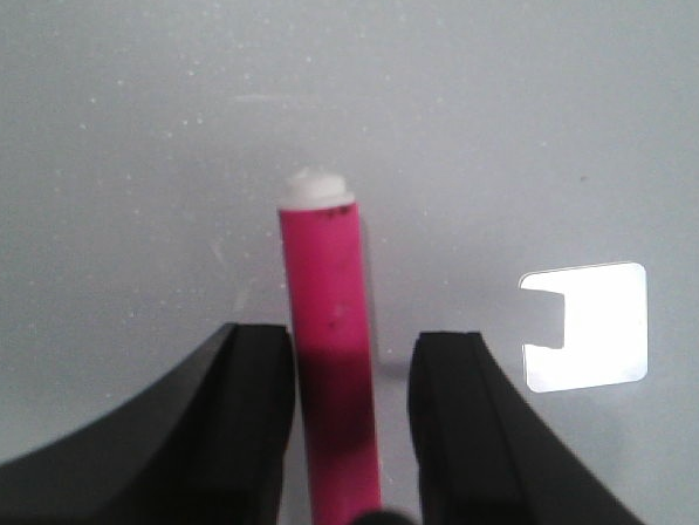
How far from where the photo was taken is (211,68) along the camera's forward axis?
0.112 meters

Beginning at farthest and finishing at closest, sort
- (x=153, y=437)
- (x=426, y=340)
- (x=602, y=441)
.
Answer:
1. (x=602, y=441)
2. (x=426, y=340)
3. (x=153, y=437)

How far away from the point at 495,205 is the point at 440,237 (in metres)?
0.013

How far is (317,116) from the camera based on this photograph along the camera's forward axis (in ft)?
0.375

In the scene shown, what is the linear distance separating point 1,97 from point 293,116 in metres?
0.057

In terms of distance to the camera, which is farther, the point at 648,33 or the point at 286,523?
the point at 286,523

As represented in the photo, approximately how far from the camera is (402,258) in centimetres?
12.0

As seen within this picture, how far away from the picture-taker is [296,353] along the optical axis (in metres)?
0.114

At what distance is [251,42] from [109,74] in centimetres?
2.8

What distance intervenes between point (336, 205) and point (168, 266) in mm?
41

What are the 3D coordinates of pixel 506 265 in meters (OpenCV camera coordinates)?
(0.033, 0.001, 0.122)

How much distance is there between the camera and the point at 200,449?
8.2cm

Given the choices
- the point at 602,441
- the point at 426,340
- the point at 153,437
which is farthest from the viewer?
the point at 602,441

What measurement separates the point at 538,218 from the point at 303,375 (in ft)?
0.190

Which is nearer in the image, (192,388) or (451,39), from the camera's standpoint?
(192,388)

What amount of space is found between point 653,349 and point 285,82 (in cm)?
9.8

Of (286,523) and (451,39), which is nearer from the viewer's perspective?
(451,39)

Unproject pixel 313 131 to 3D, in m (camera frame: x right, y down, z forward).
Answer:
(-0.007, -0.026, 0.115)

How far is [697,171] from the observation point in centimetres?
11.9

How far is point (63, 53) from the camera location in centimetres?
11.1

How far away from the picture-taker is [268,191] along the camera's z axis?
0.117 metres

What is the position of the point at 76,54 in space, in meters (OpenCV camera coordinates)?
(-0.053, -0.040, 0.111)

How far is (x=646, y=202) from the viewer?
12.0 centimetres
